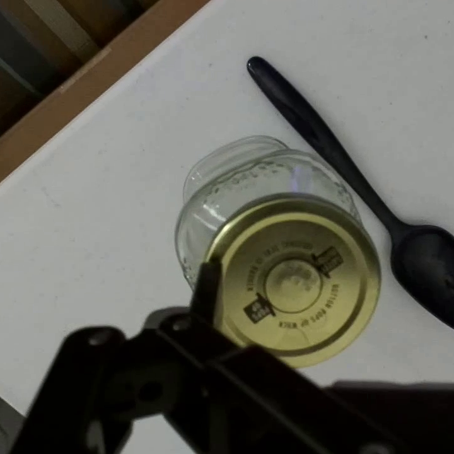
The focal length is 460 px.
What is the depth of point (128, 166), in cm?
32.1
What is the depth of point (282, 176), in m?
0.19
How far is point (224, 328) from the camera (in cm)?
17.0
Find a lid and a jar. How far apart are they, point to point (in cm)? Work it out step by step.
Lid: at (292, 250), depth ≈ 16.6 cm
Jar: at (270, 221), depth ≈ 16.2 cm
Offset across the image ≈ 1.3 cm
Depth offset = 16.6 − 16.2 = 0.4 cm
Total distance = √(offset across the image² + depth offset²) = √(1.3² + 0.4²) = 1.4 cm
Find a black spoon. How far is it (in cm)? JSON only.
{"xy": [435, 268], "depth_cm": 33.7}
